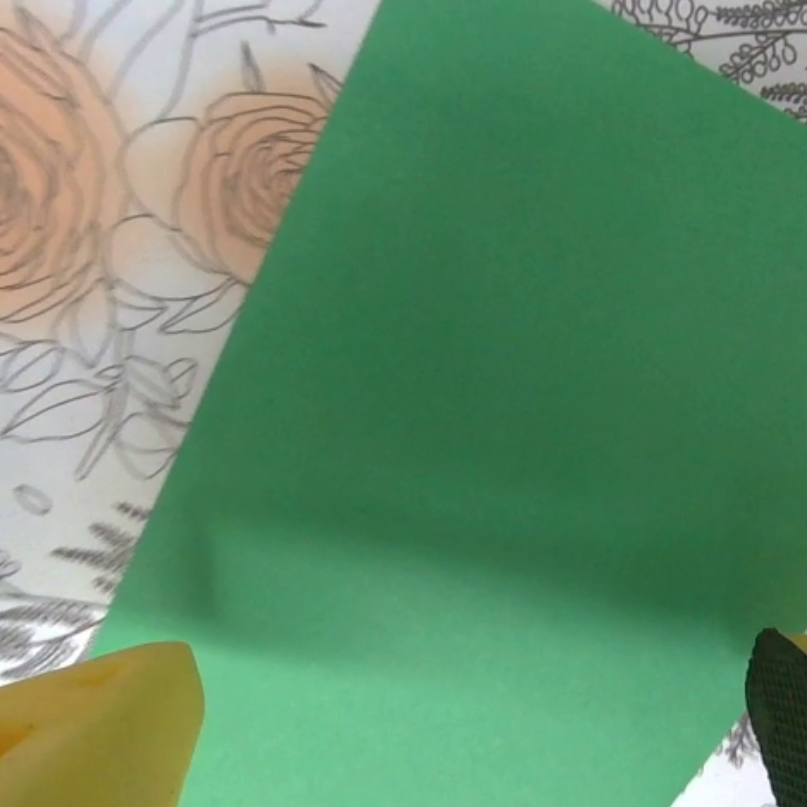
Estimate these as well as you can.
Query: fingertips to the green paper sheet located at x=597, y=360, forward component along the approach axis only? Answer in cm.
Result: Roughly 1.8 centimeters.
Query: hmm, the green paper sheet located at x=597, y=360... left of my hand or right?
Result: Right, no doubt.
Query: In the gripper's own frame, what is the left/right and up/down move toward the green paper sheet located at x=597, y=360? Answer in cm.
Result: It's 1.6 centimeters right and 3.9 centimeters up.
